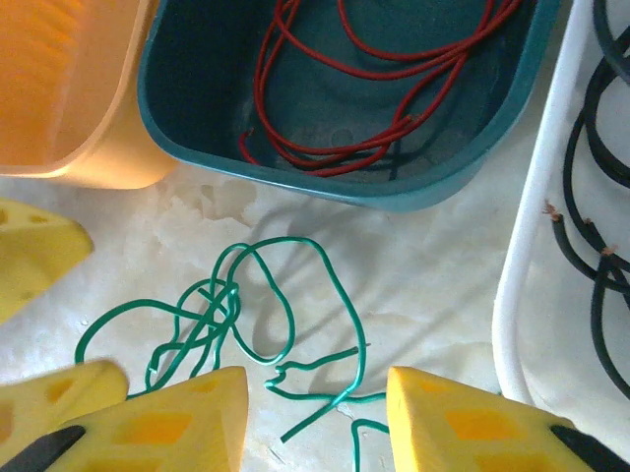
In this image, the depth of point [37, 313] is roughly 27 cm.
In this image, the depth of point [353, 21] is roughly 21 cm.
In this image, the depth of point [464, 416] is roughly 7 cm.
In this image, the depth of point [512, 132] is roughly 18 cm.
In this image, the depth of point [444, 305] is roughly 17 cm.
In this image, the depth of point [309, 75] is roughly 22 cm.
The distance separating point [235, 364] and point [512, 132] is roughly 18 cm.
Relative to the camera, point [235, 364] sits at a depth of 21 cm.
